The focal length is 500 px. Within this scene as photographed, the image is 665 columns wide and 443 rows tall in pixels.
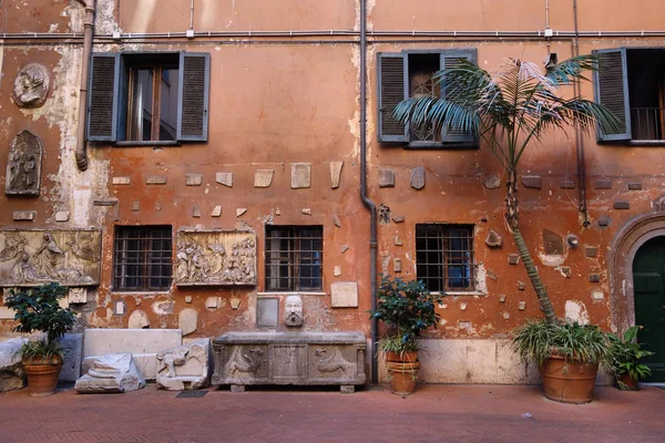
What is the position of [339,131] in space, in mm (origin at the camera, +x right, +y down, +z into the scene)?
(116, -1456, 8086)

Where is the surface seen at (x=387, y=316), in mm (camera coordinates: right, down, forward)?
(764, 1319, 6980)

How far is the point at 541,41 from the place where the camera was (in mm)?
8141

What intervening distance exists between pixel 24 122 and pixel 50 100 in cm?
55

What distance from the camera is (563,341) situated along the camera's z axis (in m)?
6.55

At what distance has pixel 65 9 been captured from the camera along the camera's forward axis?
8.43 metres

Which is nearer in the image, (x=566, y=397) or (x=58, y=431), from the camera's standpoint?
(x=58, y=431)

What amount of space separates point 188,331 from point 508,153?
573 cm

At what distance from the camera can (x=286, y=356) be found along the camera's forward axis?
23.4ft

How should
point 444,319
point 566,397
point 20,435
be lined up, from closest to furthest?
point 20,435, point 566,397, point 444,319

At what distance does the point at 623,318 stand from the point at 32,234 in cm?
926

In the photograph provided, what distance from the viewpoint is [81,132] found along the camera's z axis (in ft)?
26.6

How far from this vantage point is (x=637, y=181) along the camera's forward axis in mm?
7832

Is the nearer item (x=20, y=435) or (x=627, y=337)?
(x=20, y=435)

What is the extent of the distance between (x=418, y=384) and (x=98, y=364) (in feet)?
15.3

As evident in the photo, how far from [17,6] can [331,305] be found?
7.31m

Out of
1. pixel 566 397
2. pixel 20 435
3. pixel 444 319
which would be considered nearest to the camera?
pixel 20 435

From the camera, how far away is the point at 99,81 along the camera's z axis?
27.1ft

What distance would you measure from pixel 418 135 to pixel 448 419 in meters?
4.36

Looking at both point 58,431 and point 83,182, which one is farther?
point 83,182

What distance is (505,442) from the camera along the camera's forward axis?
5137mm

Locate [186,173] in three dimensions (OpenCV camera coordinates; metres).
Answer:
(-2.35, -0.78, 8.08)

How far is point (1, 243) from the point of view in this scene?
7.94 meters
